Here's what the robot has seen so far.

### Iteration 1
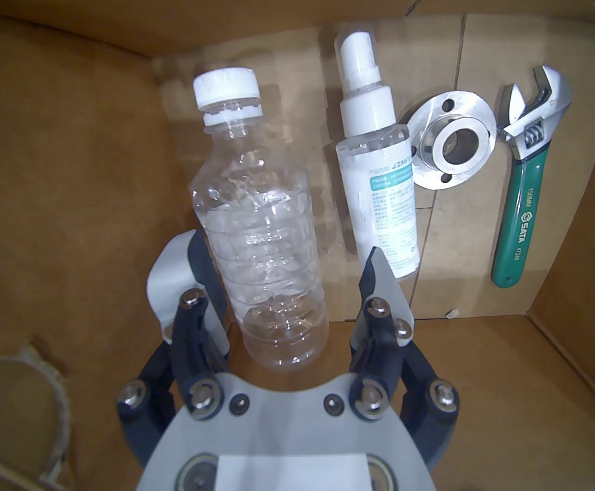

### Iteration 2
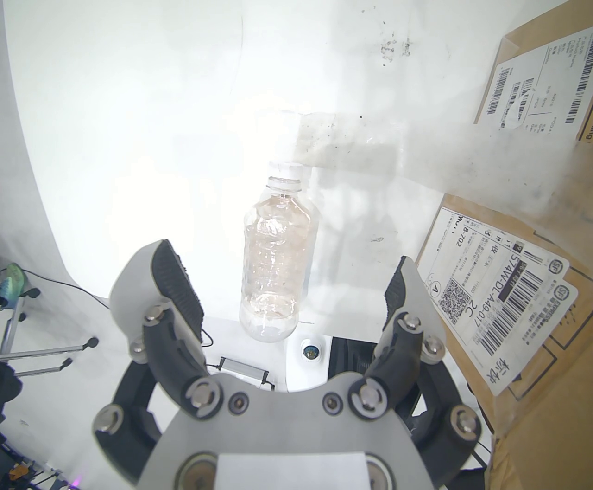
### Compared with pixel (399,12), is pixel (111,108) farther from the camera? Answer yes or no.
Yes.

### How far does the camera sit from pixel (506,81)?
14.9 centimeters.

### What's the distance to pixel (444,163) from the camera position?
19.3 centimeters.

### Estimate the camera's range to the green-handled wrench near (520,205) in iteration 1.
14.0 centimeters.

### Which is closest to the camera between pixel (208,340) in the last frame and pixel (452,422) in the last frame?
Pixel (452,422) in the last frame.

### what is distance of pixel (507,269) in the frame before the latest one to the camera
16.5 centimeters.

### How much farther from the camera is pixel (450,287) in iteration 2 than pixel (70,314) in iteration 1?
10.0 centimeters.

